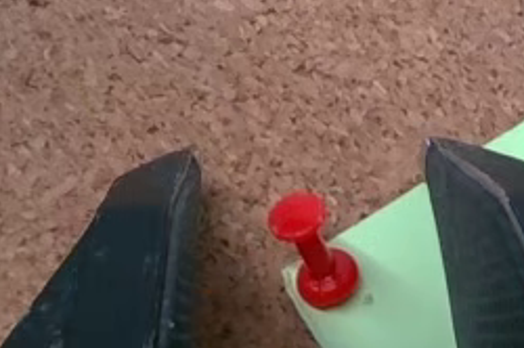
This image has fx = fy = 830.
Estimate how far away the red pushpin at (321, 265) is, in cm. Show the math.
True size ≈ 1.4 cm
Endpoints: (286, 195), (341, 304)
Size in the image = √((341 - 286)² + (304 - 195)²) = 122 px
Distance = focal length × true size / size in the image = 830 × 1.4 / 122 = 9.5 cm
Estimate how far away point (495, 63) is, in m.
0.119
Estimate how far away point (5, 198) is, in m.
0.111
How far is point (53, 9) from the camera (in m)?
0.133
